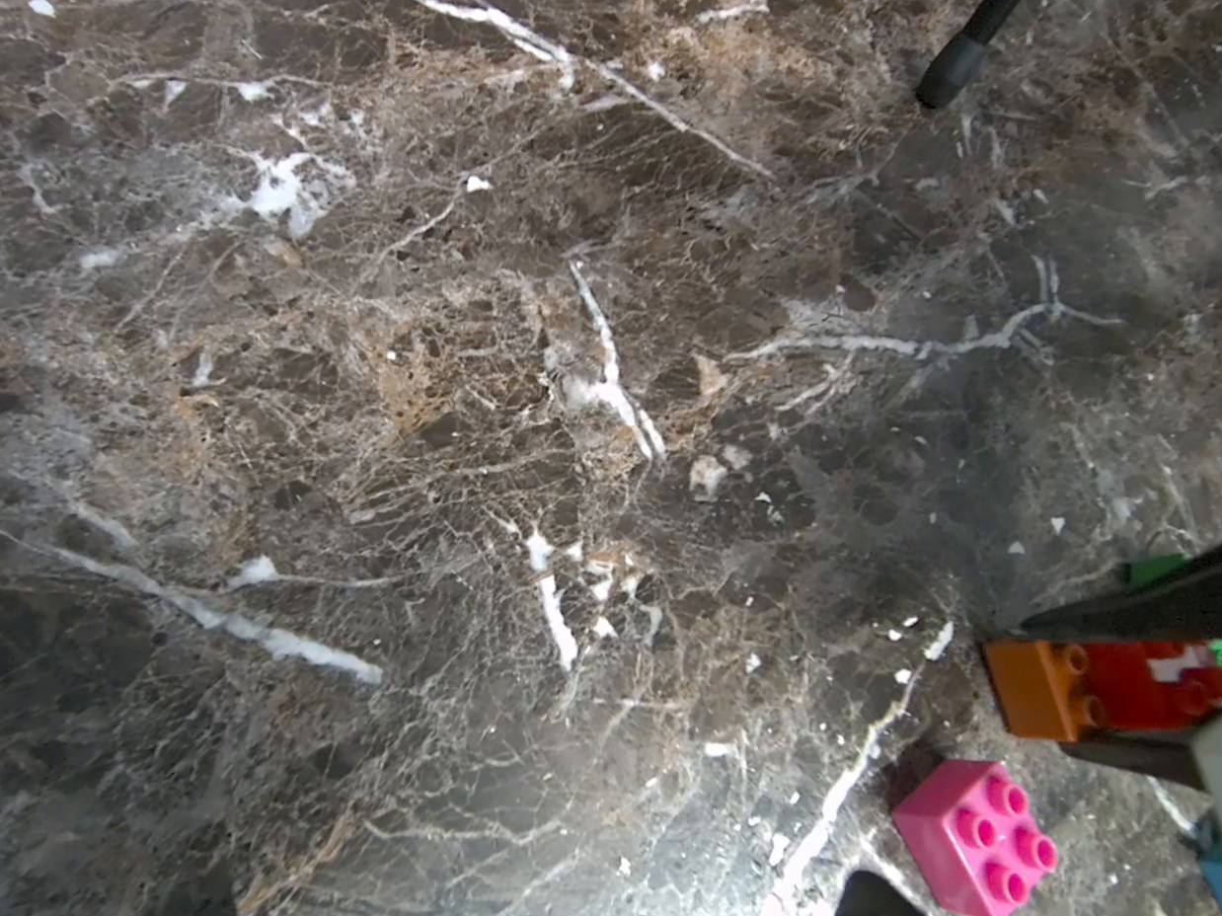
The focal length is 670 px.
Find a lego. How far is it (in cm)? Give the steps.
Pixel: (981, 850)
Edge pixels: (922, 872), (1028, 811)
Span in pixels = sqrt((1028 - 922)^2 + (872 - 811)^2) = 122 px
True span: about 3.7 cm
Depth = focal length * true span / span in pixels = 670 * 3.7 / 122 = 20.3 cm
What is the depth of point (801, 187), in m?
0.277
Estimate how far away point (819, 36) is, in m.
0.307
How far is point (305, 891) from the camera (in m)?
0.161
